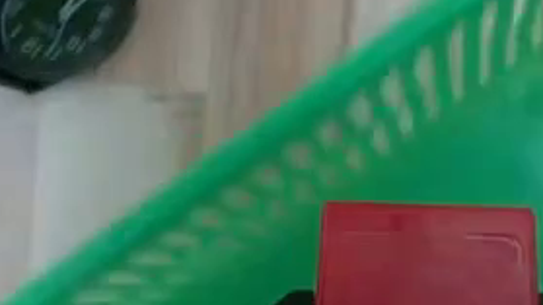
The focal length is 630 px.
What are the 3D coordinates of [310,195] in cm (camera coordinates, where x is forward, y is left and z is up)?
(15.8, -1.0, -1.1)

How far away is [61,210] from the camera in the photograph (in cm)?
17.3

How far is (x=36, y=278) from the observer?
17.3 cm

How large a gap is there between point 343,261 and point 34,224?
0.112m

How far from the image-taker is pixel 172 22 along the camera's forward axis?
0.556 ft

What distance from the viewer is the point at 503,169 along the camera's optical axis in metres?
0.150

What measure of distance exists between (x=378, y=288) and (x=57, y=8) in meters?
0.100

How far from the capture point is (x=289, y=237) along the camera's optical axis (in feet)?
0.514

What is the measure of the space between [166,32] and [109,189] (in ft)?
0.141

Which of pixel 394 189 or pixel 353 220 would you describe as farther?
pixel 394 189

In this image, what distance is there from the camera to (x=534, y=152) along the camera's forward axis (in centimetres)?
14.9

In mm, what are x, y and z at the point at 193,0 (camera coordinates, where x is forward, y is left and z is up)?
(169, 19, 38)

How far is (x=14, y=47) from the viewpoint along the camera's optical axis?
0.485 ft

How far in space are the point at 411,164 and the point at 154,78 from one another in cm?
6.9

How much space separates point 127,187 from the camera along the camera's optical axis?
0.558 ft

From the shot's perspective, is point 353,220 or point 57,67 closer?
point 353,220

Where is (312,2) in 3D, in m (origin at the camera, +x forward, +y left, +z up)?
(0.164, -0.011, 0.037)

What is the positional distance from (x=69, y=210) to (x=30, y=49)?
0.044 metres

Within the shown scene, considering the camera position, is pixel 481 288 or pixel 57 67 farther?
pixel 57 67

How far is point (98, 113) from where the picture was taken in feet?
0.564

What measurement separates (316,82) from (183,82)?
0.034m
